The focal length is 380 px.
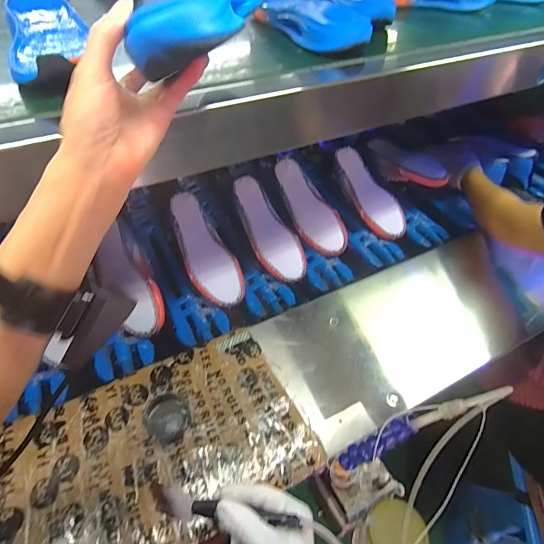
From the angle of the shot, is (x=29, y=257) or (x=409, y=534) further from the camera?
(x=409, y=534)

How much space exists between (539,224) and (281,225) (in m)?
0.458

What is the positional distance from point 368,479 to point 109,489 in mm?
353

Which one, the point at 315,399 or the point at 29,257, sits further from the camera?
the point at 315,399

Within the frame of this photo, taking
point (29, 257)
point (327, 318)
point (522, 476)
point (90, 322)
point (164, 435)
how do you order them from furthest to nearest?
1. point (522, 476)
2. point (327, 318)
3. point (164, 435)
4. point (90, 322)
5. point (29, 257)

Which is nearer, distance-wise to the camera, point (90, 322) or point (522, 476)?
point (90, 322)

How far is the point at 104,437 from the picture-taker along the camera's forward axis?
531 millimetres

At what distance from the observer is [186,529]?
0.471m

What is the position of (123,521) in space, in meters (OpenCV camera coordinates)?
(-0.180, 0.301, 0.474)

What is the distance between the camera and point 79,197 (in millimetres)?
266

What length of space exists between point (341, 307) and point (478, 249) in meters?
0.359

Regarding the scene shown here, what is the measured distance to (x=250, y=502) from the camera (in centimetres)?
40.9

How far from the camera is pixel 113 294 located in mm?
303

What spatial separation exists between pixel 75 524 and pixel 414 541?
414mm

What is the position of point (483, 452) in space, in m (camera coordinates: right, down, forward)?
(0.476, 0.405, 0.889)

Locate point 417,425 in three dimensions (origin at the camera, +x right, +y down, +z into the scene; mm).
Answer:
(162, 170, 437)

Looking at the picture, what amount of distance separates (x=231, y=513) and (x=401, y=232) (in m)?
0.651

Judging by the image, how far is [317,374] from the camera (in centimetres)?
61.6

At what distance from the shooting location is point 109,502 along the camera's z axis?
0.485 meters

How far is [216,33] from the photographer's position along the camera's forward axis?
264mm

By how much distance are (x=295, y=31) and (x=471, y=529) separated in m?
1.079

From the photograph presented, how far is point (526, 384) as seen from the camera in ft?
2.461

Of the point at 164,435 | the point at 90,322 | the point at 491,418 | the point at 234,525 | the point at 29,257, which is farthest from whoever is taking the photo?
the point at 491,418
